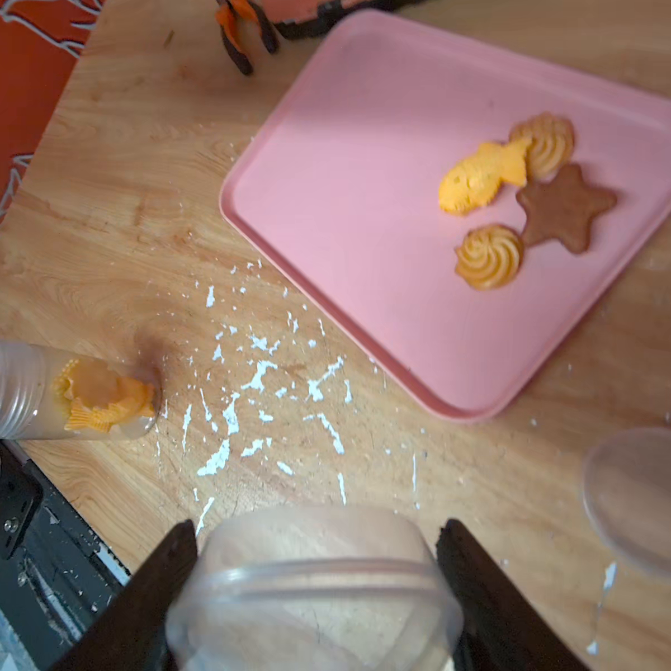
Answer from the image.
Carrying the smaller lid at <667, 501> to the tray at <399, 96> means a horizontal move to the left in the frame.
Sliding the tray at <399, 96> over to the smaller lid would move it in the image in this vertical direction: down.
versus the tray at <399, 96>, the smaller lid in camera depth: closer
